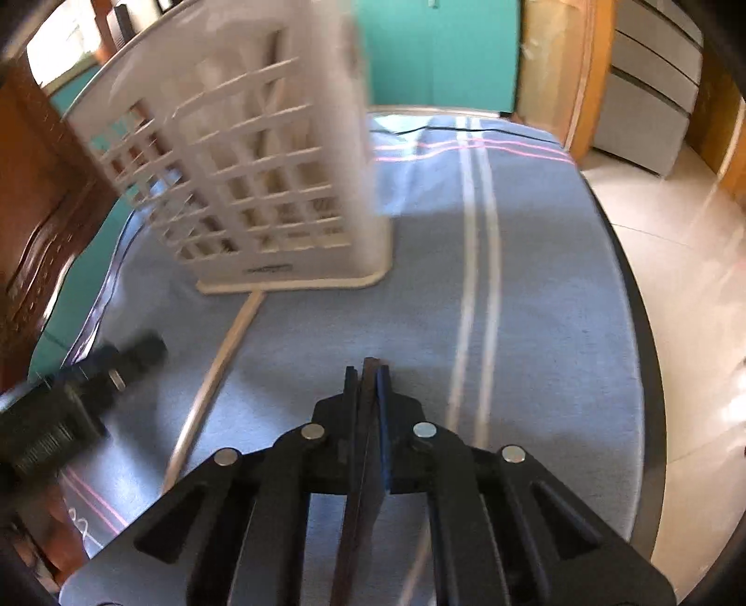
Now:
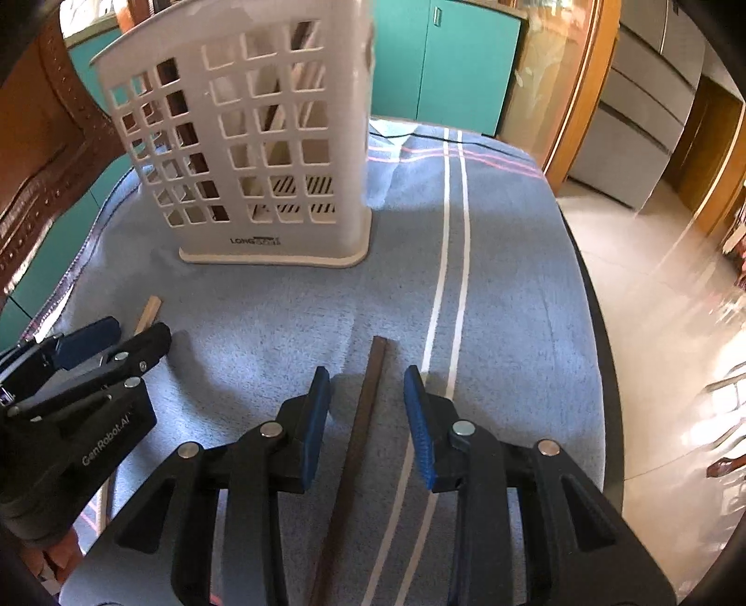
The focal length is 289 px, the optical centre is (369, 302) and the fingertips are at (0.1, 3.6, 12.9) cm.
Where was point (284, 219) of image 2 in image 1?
[292, 246]
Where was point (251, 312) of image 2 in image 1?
[273, 344]
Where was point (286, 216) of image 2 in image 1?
[294, 242]
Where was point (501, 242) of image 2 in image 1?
[533, 242]
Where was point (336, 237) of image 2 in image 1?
[351, 259]
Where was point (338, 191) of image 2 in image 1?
[343, 212]
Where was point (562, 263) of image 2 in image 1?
[600, 259]
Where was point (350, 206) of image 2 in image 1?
[359, 225]
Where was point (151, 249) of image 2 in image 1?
[169, 283]
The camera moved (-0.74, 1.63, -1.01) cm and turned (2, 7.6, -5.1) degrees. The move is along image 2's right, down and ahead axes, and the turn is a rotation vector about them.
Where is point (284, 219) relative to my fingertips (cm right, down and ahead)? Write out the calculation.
Match in image 1: (292, 246)
Lens distortion: too large to triangulate
Depth ≈ 14.1 cm
Right of the camera ≈ -4.4 cm
Down from the camera ≈ -4.4 cm
From the fingertips = (right, down, depth) − fingertips = (-4.4, -4.4, 14.1) − (0.1, 3.6, 12.9) = (-4.5, -8.0, 1.2) cm
Would the fingertips close on that exact spot? no
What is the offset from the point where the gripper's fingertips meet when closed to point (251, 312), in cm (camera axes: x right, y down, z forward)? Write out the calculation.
Match in image 1: (273, 344)
Lens distortion: small
Corrected for the turn = (273, 344) rotated by (-2, -7.6, 5.1) degrees = (223, 346)
Shift in y = 346 − 312 = 34 px
Pixels from centre = 346 − 302 = 44 px
Depth = (focal length × move down − pixels from centre × move ahead) ÷ shift = (289 × 1.63 − 44 × (-1.01)) ÷ 34 = (471.07 − (-44.44)) ÷ 34 = 515.51 ÷ 34 = 15.2 cm
Right of the camera ≈ -6.5 cm
Down from the camera ≈ 0.5 cm
From the fingertips = (right, down, depth) − fingertips = (-6.5, 0.5, 15.2) − (0.1, 3.6, 12.9) = (-6.6, -3.1, 2.3) cm
Would the fingertips close on that exact spot? no
